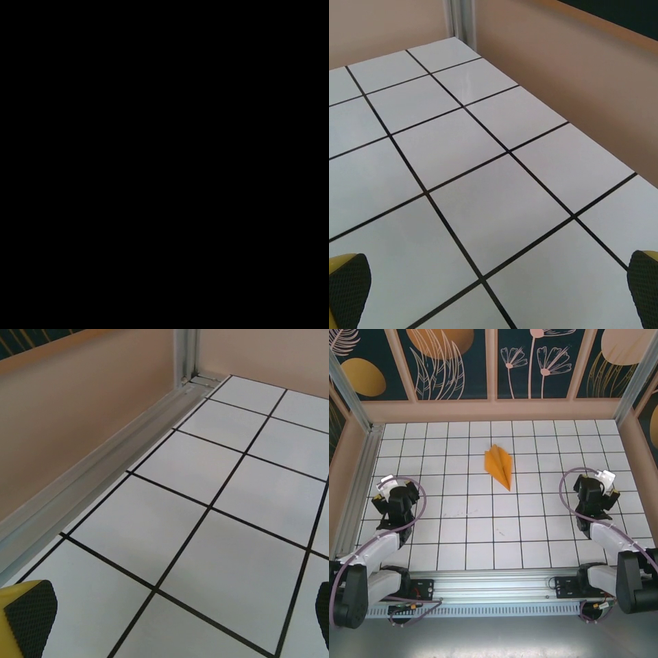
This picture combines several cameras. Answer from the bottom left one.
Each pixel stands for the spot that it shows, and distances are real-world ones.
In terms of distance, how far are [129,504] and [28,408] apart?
0.151 metres

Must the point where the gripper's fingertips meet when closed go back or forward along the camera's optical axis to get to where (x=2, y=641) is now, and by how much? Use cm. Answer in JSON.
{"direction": "back", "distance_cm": 2.1}

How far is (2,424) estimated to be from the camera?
282 millimetres

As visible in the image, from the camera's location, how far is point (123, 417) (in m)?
0.432

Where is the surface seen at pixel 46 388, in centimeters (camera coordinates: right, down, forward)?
(-13.0, -11.6, 30.9)

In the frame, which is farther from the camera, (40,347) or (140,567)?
(40,347)

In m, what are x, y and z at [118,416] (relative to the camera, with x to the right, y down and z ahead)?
(-0.069, -0.118, 0.421)

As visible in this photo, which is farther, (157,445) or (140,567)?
(157,445)

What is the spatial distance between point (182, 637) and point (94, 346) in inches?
13.28

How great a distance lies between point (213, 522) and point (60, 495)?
0.163m

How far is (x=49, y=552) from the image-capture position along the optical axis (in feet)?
0.810

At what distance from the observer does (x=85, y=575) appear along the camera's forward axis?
0.230 m

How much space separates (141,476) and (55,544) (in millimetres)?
114

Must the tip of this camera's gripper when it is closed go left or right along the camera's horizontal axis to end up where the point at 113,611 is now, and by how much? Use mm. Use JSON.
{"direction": "left", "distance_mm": 47}

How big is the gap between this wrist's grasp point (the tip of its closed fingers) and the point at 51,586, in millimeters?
47

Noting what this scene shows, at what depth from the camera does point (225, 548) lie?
0.241 m

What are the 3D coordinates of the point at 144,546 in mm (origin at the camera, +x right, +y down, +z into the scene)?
(-17, 48, 247)

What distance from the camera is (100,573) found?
23.1 centimetres

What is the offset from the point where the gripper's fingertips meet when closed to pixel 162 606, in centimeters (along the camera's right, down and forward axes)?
(-0.9, 5.3, 11.5)

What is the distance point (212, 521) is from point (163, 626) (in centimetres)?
10.7

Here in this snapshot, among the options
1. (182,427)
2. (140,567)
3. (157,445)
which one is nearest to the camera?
(140,567)

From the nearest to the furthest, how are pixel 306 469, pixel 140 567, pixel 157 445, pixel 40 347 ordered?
pixel 140 567 → pixel 40 347 → pixel 306 469 → pixel 157 445

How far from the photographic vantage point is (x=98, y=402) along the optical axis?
0.378 metres

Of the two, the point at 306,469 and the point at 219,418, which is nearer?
the point at 306,469

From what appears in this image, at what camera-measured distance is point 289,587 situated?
213mm

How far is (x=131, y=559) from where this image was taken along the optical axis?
23.8 centimetres

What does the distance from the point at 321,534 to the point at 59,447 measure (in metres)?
0.314
